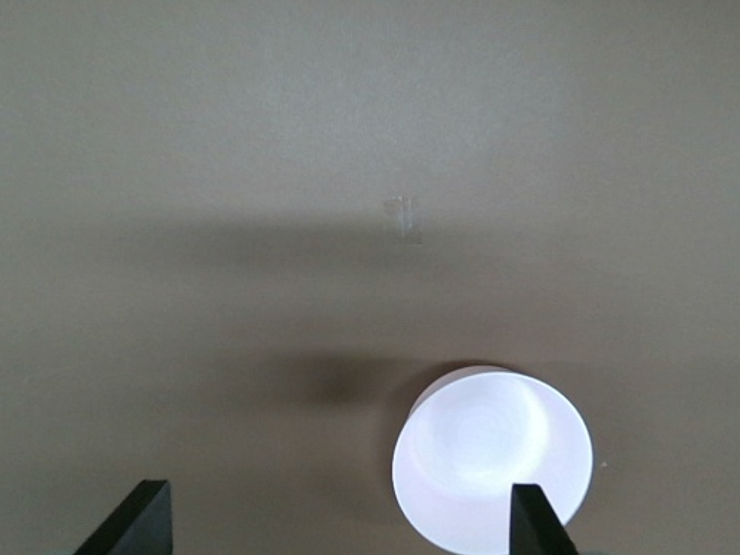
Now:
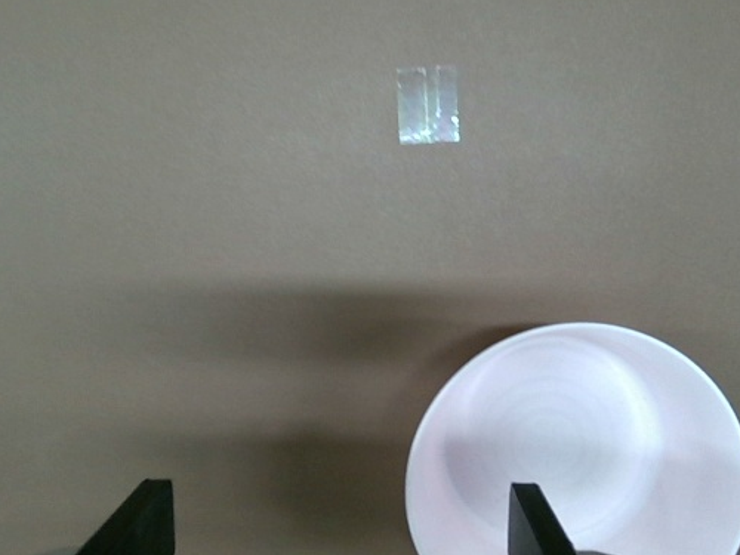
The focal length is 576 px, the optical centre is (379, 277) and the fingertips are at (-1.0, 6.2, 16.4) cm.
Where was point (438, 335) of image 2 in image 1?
[408, 368]
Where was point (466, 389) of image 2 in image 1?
[428, 401]
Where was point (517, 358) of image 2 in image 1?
[461, 384]
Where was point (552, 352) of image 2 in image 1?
[482, 379]
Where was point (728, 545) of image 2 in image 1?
[579, 492]
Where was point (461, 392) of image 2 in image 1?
[424, 403]
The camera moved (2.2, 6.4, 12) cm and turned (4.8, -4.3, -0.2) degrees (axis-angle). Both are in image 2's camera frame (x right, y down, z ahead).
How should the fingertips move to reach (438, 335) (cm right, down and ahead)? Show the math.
Match in image 1: (408, 368)
Lens distortion: small
Without the rotation = (408, 368) rotated by (-4.8, 4.3, 0.2) degrees = (452, 419)
Parallax in y = 419 - 335 = 84 px
Pixels from centre = 419 - 277 = 142 px
Depth = (focal length * move down - pixels from centre * move ahead) / parallax = (576 * 6.4 - 142 * 12) / 84 = (3686.4 - 1704) / 84 = 1982.4 / 84 = 23.6 cm
Right of the camera = (x - centre x) * depth / focal length = (438 - 379) * 23.6 / 576 = 2.4 cm
Down from the camera = (y - centre y) * depth / focal length = (335 - 277) * 23.6 / 576 = 2.4 cm
From the fingertips = (right, down, depth) - fingertips = (2.4, 2.4, 23.6) - (-1.0, 6.2, 16.4) = (3.4, -3.8, 7.2) cm
Would the fingertips close on that exact spot? no
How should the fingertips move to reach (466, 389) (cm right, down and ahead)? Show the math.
Match in image 1: (428, 401)
Lens distortion: small
Without the rotation = (428, 401) rotated by (-4.8, 4.3, 0.2) degrees = (473, 454)
Parallax in y = 454 - 389 = 65 px
Pixels from centre = 454 - 277 = 177 px
Depth = (focal length * move down - pixels from centre * move ahead) / parallax = (576 * 6.4 - 177 * 12) / 65 = (3686.4 - 2124) / 65 = 1562.4 / 65 = 24.0 cm
Right of the camera = (x - centre x) * depth / focal length = (466 - 379) * 24.0 / 576 = 3.6 cm
Down from the camera = (y - centre y) * depth / focal length = (389 - 277) * 24.0 / 576 = 4.7 cm
From the fingertips = (right, down, depth) - fingertips = (3.6, 4.7, 24.0) - (-1.0, 6.2, 16.4) = (4.6, -1.5, 7.6) cm
Would the fingertips close on that exact spot? no
